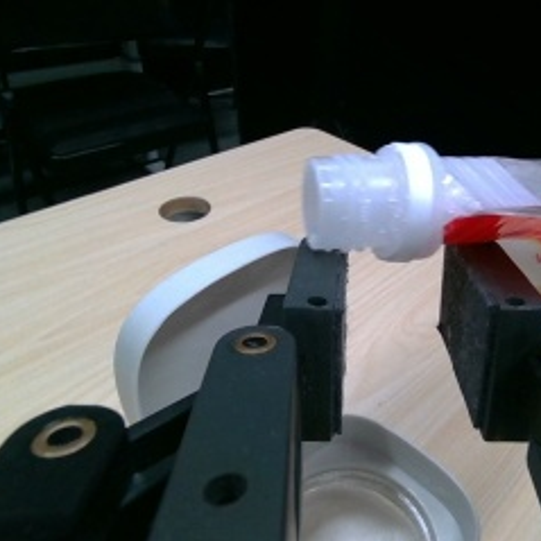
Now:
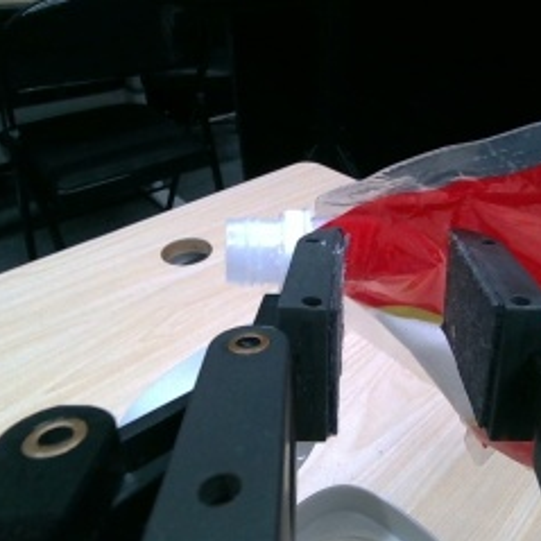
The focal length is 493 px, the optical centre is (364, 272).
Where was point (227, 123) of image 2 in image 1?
[225, 97]
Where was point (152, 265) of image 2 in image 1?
[150, 222]
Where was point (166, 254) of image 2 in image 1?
[164, 211]
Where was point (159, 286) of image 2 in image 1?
[157, 241]
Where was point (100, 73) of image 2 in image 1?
[97, 36]
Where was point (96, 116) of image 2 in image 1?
[91, 83]
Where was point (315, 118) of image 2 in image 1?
[315, 92]
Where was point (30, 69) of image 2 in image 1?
[24, 27]
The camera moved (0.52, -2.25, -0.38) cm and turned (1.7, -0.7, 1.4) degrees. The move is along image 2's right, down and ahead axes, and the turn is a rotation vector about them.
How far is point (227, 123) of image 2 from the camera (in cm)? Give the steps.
In image 1: (225, 97)
Lens distortion: small
With the camera's turn undone = (225, 97) rotated by (-1.7, 0.7, -1.4) degrees = (229, 117)
Disparity in y = 117 − 123 = -6 px, too small to triangulate
Estimated depth ≈ 238.9 cm
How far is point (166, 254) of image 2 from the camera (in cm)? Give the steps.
In image 1: (164, 211)
Lens distortion: small
With the camera's turn undone = (164, 211) rotated by (-1.7, 0.7, -1.4) degrees = (170, 231)
Disparity in y = 231 − 254 = -23 px
Pixels from centre = 231 − 272 = -41 px
Depth = (focal length × move down − pixels from centre × move ahead) / disparity = (493 × (-2.25) − (-41) × (-0.38)) / (-23) = (-1109.25 − 15.58) / (-23) = -1124.83 / (-23) = 48.9 cm
